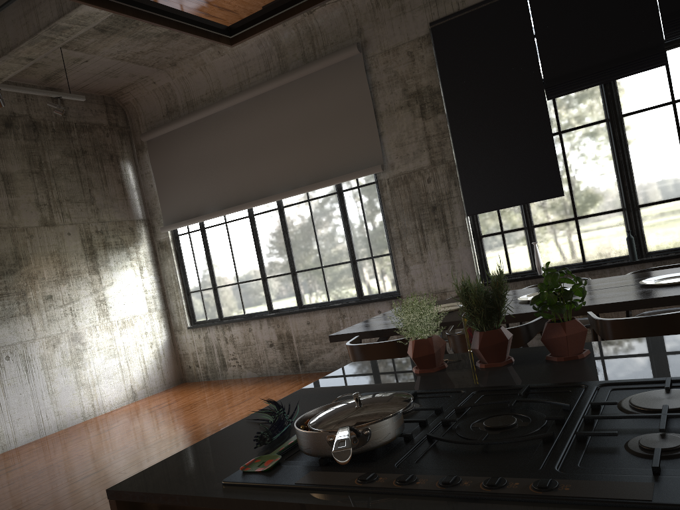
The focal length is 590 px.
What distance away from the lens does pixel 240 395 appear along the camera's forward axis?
8.61 m

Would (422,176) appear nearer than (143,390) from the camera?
Yes

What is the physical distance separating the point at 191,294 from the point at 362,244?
364 centimetres

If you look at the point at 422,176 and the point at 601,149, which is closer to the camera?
the point at 601,149

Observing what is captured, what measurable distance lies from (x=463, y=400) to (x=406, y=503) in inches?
23.1

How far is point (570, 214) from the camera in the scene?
7.06 meters

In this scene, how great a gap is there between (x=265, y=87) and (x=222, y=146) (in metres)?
1.28

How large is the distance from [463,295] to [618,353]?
0.50 meters

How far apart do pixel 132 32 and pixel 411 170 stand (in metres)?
4.25

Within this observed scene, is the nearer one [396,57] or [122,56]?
[396,57]

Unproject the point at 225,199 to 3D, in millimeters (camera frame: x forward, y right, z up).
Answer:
(9627, -1874, 1218)

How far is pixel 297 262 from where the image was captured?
9.22 metres

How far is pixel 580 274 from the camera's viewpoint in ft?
22.9

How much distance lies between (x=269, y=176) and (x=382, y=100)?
2161 millimetres

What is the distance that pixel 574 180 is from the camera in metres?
6.98

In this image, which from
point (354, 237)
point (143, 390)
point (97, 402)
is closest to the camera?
point (354, 237)

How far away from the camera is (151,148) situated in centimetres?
1033

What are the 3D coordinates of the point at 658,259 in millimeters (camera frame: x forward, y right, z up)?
(6503, 3518, 155)

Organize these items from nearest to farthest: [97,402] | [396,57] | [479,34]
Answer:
[479,34], [396,57], [97,402]

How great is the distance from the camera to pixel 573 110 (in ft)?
22.6

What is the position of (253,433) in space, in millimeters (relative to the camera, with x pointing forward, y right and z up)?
(1715, -252, -466)

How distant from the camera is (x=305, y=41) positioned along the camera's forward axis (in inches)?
335

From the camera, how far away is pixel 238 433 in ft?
5.73
